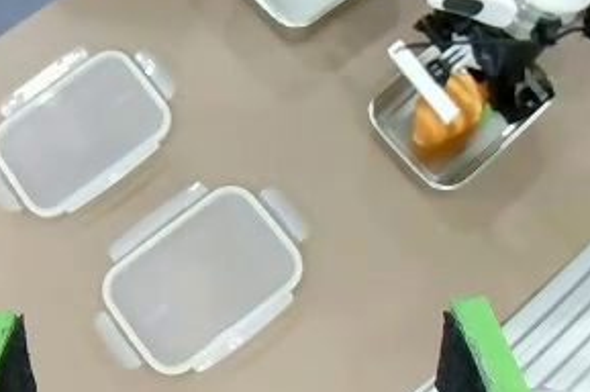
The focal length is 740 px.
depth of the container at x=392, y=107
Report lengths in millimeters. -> 790 mm
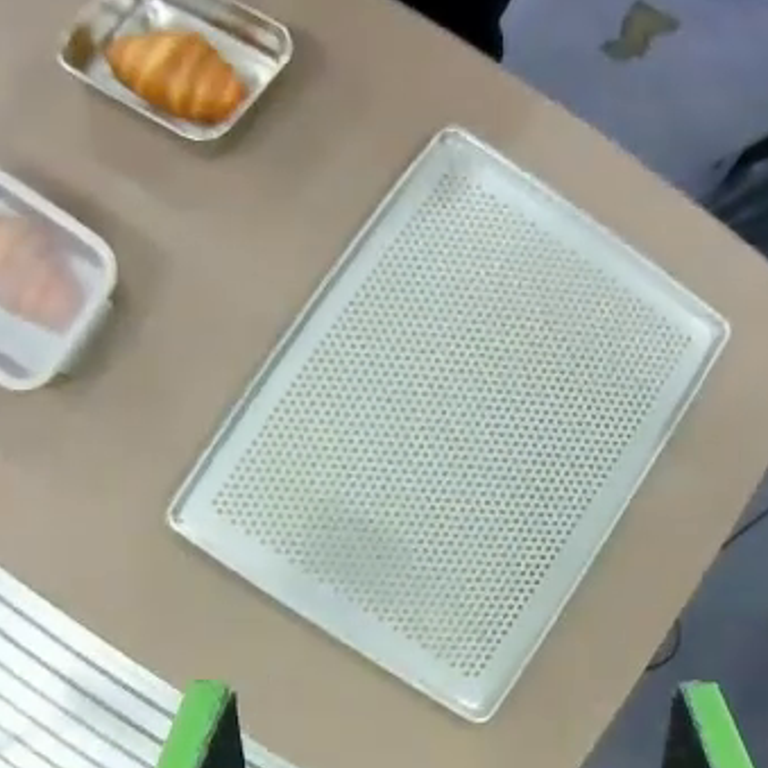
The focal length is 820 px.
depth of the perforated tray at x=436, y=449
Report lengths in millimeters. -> 655 mm
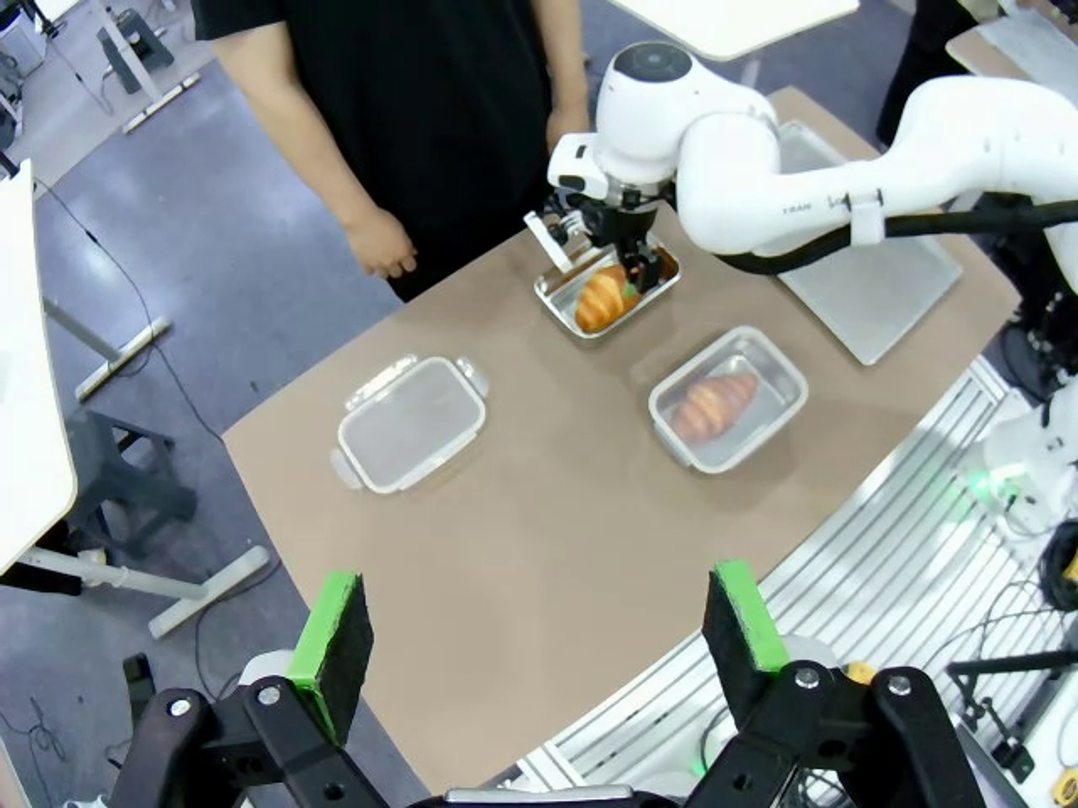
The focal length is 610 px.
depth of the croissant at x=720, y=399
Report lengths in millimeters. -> 751 mm
